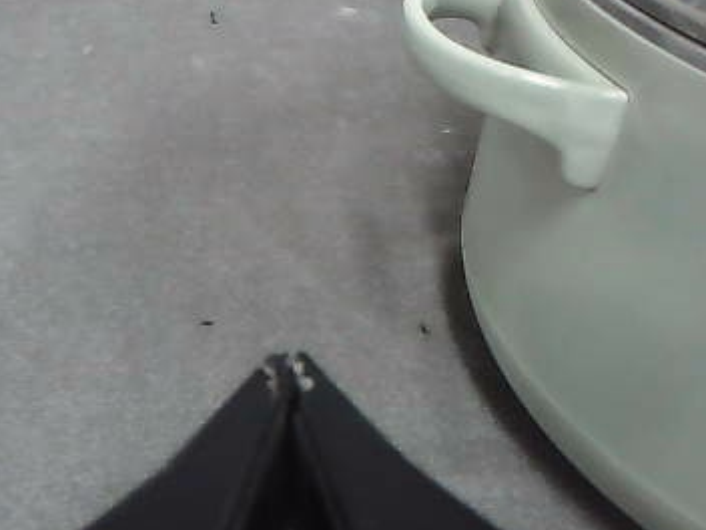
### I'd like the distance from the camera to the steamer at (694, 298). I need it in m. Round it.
0.20 m

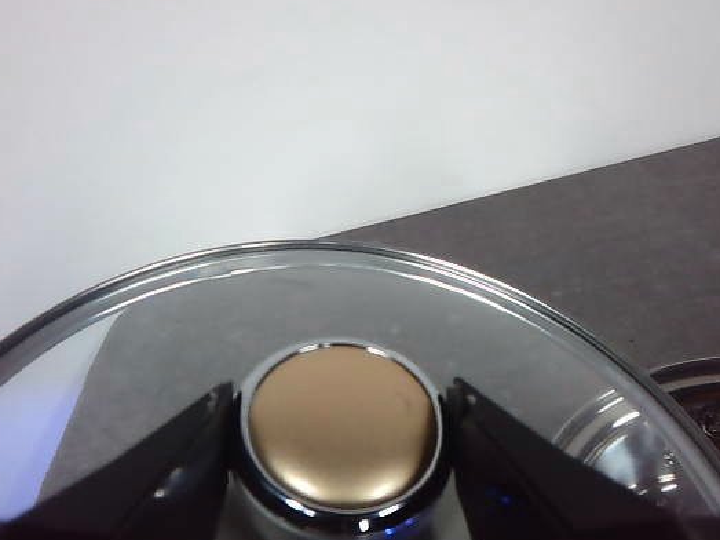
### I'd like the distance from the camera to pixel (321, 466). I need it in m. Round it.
0.11 m

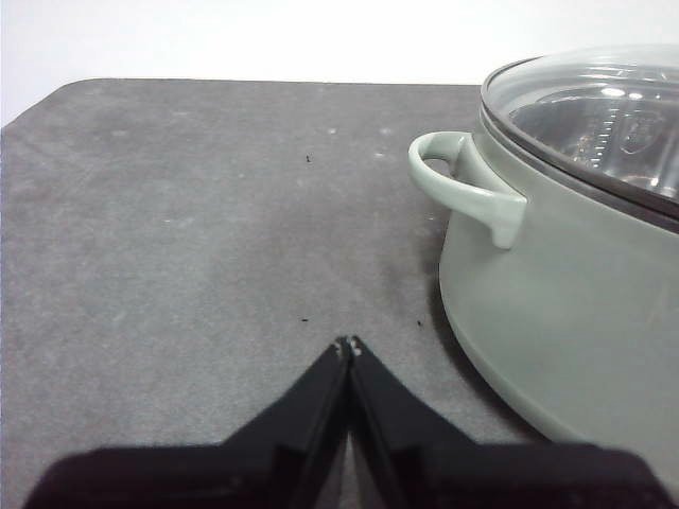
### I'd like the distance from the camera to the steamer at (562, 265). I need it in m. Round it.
0.19 m

